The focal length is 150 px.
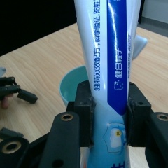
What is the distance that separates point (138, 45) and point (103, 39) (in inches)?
4.81

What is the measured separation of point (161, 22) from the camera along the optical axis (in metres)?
1.481

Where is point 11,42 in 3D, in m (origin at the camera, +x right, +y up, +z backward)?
(-0.371, 0.215, -0.800)

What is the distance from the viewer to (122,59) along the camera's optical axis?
73 mm

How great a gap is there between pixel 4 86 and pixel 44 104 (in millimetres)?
88

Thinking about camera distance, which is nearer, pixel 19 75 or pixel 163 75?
pixel 163 75

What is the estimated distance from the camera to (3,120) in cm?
32.8

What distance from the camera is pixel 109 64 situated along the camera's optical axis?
0.241 feet

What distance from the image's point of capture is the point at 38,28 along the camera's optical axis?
2.791 ft

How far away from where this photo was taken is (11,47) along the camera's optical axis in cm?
81.2

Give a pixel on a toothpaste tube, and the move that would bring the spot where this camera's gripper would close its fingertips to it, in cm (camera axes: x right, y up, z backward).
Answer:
(108,59), offset (-0.3, 1.8, 3.8)

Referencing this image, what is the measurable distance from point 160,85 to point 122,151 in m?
0.295

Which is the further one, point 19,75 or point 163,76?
point 19,75

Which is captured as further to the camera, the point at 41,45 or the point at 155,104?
the point at 41,45

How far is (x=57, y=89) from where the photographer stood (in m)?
0.366

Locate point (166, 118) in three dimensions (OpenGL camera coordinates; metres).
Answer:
(0.037, -0.015, -0.067)

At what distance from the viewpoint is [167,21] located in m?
1.442

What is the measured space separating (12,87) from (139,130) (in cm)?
29.9
